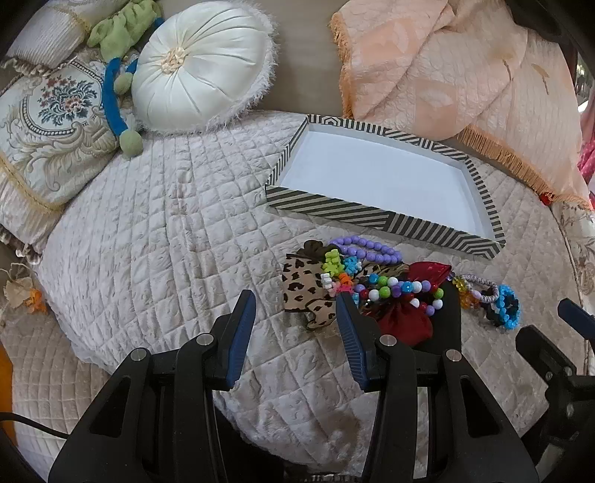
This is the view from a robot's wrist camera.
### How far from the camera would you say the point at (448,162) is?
Looking through the camera, the point at (448,162) is about 35.8 centimeters away.

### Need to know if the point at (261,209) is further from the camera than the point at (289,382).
yes

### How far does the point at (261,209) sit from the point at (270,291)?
distance from the point at (270,291) to the point at (261,209) is roughly 11.7 centimeters

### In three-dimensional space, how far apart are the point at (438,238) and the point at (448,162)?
A string stretched from the point at (438,238) to the point at (448,162) would measure 23.3 centimeters.

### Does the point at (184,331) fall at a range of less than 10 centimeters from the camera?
no

